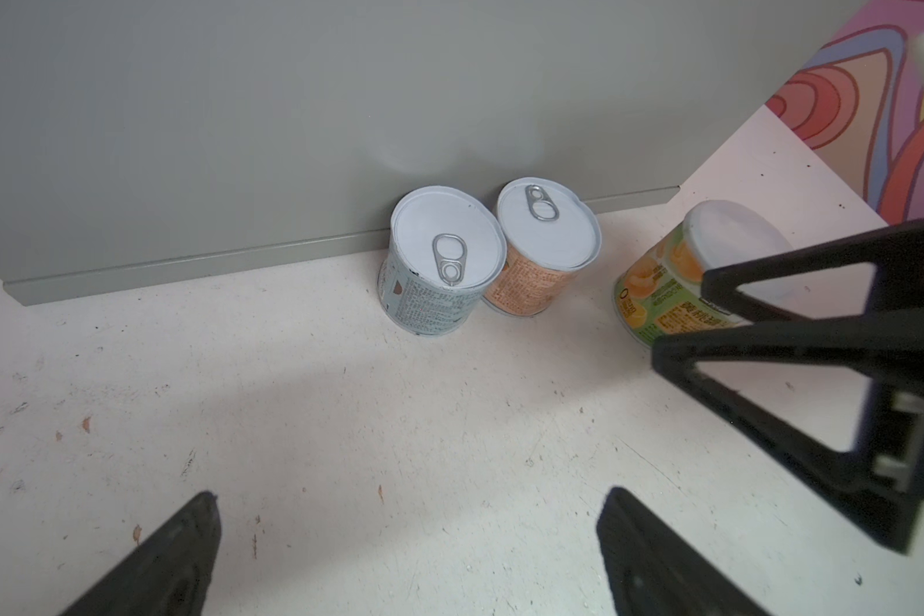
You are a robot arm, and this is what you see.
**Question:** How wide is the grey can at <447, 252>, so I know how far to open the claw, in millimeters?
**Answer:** about 66 mm

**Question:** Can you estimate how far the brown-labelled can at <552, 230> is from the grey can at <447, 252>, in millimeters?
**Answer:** about 79 mm

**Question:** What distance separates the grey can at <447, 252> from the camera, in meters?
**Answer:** about 0.238 m

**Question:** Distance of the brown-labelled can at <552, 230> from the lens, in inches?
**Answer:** about 10.4 in

